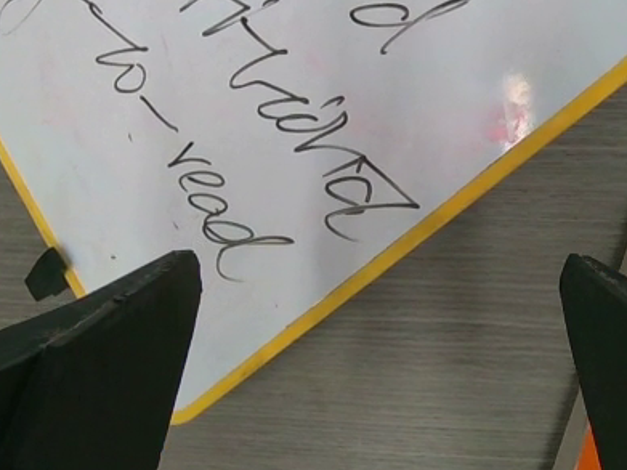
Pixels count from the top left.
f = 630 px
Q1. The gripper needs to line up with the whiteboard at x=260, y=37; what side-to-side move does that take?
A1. Left by 4.8 cm.

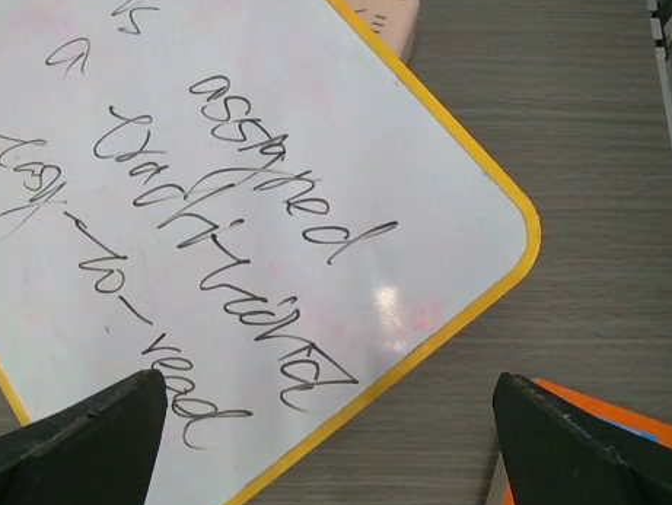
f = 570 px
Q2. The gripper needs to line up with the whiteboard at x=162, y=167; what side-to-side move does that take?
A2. Left by 8.9 cm.

